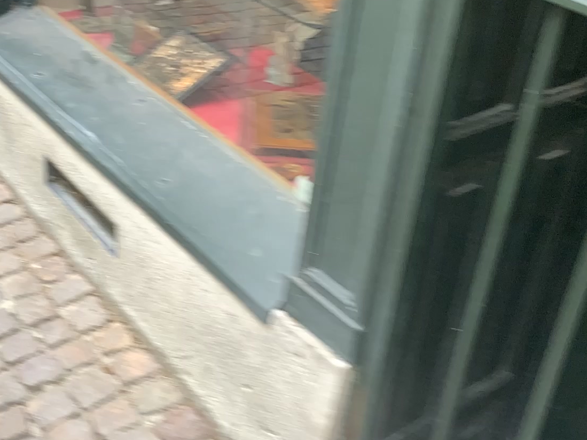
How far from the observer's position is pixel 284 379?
1.56 m

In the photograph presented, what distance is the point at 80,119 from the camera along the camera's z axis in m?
2.04

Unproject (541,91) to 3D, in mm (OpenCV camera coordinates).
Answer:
(379, -199, 1343)

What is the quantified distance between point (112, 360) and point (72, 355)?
9 centimetres

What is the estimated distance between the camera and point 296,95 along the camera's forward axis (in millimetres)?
2198

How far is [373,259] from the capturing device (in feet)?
4.52

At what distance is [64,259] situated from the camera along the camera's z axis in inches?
88.0

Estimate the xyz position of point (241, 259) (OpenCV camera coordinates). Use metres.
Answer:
(-0.10, 0.08, 1.64)

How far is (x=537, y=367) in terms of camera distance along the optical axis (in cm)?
203

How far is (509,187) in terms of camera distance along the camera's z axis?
4.61 ft

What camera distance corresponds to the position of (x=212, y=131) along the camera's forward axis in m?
2.07

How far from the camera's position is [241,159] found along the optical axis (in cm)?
196

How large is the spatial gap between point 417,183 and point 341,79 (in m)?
0.19

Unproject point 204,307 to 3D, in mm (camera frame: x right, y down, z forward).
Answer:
(-175, 173, 1686)

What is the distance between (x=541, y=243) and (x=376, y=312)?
1.75 feet

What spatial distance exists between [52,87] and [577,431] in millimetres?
1498
